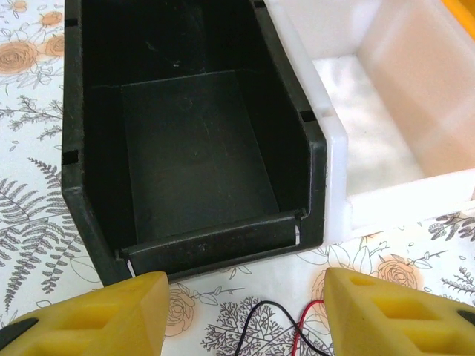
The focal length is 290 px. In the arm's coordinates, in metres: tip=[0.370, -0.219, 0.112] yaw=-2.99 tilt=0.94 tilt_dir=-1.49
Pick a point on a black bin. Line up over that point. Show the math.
Black bin: at (195, 144)
Going straight down, the gripper lands at: (230, 306)
Gap right in the picture ≈ -0.028 m
Gap up in the picture ≈ 0.113 m
Picture right, in the arm's axes = (cos(yaw), sin(yaw)) = (cos(-2.99), sin(-2.99)) = (-0.989, -0.151)
Picture up, in the arm's axes = (-sin(yaw), cos(yaw)) = (0.151, -0.989)
Move = gap right × picture right + gap up × picture up = -0.028 × (-0.989, -0.151) + 0.113 × (0.151, -0.989) = (0.045, -0.108) m
Target = tip + move = (0.370, -0.219) + (0.045, -0.108) = (0.415, -0.327) m
Length of the move = √(0.045² + (-0.108)²) = 0.117 m
Lined up before moving (within 0.02 m)? 0.117 ≥ 0.02, so no
